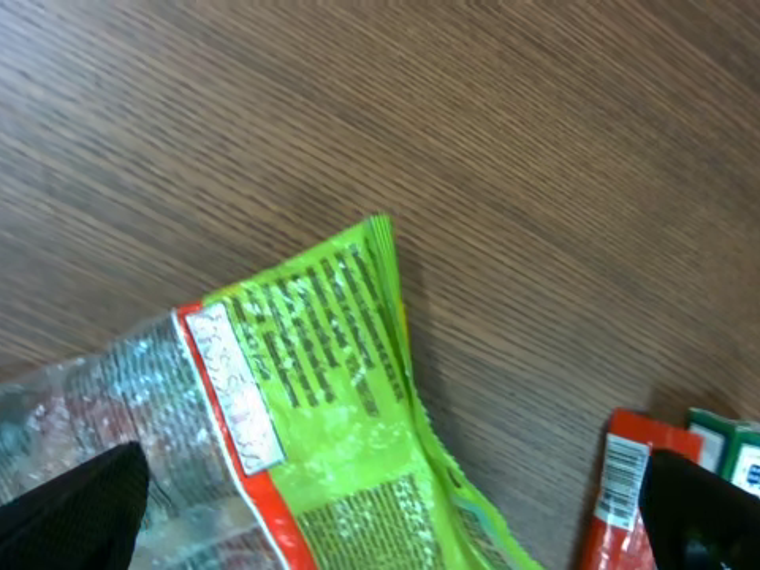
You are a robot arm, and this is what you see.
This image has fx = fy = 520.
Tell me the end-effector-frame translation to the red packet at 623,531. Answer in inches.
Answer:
3.5 in right, 3.8 in down, 2.7 in forward.
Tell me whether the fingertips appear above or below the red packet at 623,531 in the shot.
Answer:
Above.
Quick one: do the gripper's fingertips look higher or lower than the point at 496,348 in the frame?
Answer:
Lower.
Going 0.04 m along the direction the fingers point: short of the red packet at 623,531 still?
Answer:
Yes.
